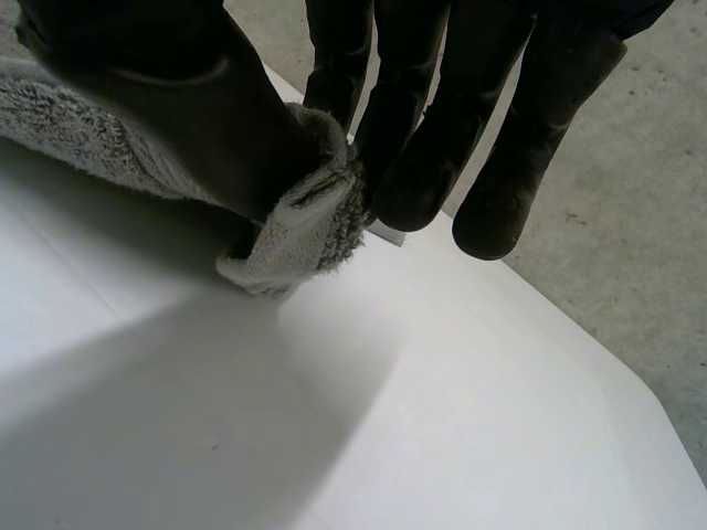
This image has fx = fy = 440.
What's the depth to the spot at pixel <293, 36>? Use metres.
Estimated at 0.671 m.
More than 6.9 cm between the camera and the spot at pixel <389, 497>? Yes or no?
Yes
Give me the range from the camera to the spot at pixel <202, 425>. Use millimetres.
It's 143 mm away.
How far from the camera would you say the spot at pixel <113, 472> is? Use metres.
Approximately 0.118 m.
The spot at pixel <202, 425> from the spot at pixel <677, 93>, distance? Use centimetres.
It comes to 62.9 cm.
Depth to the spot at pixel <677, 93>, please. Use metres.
0.514 m.
